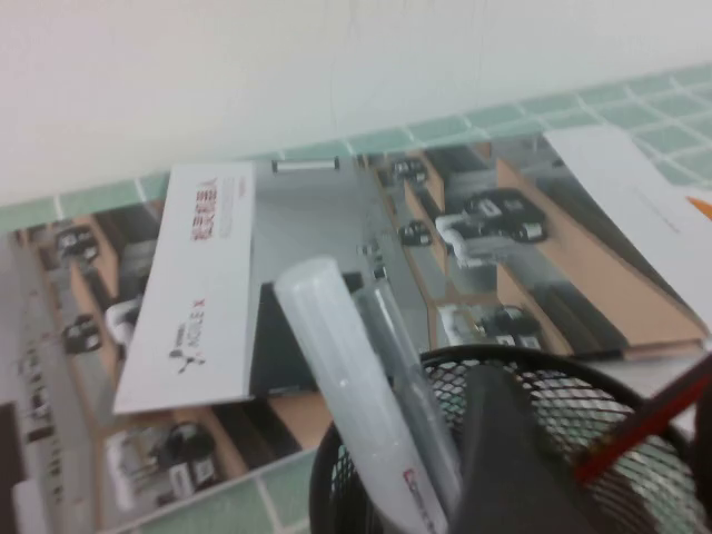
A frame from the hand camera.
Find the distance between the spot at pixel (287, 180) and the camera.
Close to 0.415 meters.

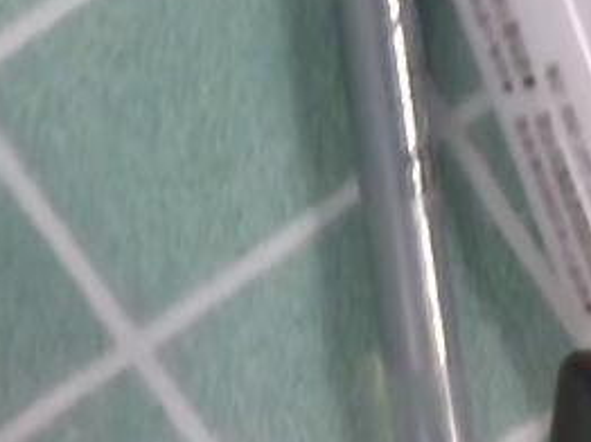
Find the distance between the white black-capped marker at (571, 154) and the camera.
Close to 0.155 meters.

